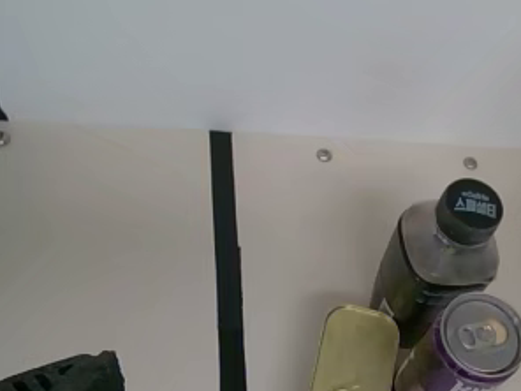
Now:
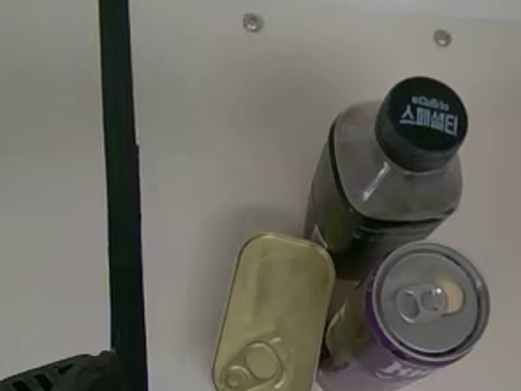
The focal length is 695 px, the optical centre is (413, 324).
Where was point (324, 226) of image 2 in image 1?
[391, 298]
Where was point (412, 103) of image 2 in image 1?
[462, 196]
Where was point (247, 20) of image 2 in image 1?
[320, 153]
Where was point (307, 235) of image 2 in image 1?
[376, 307]
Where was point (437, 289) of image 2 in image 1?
[487, 326]
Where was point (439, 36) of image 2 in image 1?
[467, 161]
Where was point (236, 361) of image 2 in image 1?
out of view
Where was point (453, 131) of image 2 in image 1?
[493, 215]
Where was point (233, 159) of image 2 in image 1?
[312, 256]
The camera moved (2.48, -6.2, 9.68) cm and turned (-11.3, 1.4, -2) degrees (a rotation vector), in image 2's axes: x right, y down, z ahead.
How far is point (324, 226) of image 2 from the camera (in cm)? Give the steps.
Match in image 1: (391, 298)
Lens distortion: small
Without the rotation = (391, 298) rotated by (11.3, -1.4, 2) degrees = (376, 157)
Shift in y = 157 - 226 = -69 px
Pixels from centre = 157 - 324 = -167 px
Depth = (focal length * move down - pixels from centre * move ahead) / shift = (695 * (-6.2) - (-167) * 9.68) / (-69) = (-4309 - (-1616.56)) / (-69) = -2692.44 / (-69) = 39.0 cm
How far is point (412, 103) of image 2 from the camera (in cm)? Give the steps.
Match in image 1: (462, 196)
Lens distortion: small
Without the rotation = (462, 196) rotated by (11.3, -1.4, 2) degrees = (454, 49)
Shift in y = 49 - 103 = -54 px
Pixels from centre = 49 - 324 = -275 px
Depth = (focal length * move down - pixels from centre * move ahead) / shift = (695 * (-6.2) - (-275) * 9.68) / (-54) = (-4309 - (-2662)) / (-54) = -1647 / (-54) = 30.5 cm
